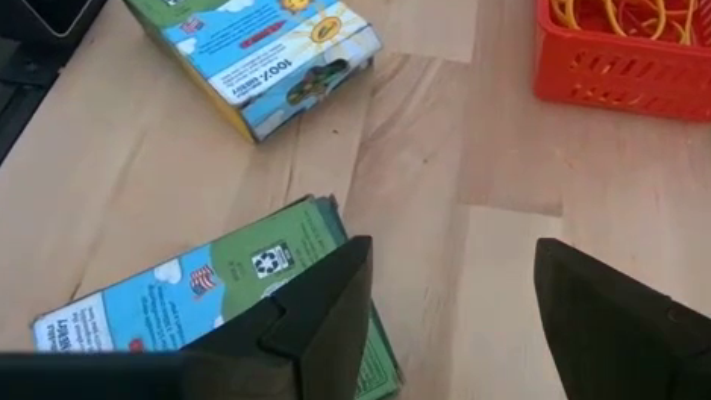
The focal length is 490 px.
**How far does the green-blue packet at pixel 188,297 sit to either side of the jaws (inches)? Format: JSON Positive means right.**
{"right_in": -3.3}

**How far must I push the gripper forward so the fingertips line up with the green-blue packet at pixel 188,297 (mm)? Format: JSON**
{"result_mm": 40}

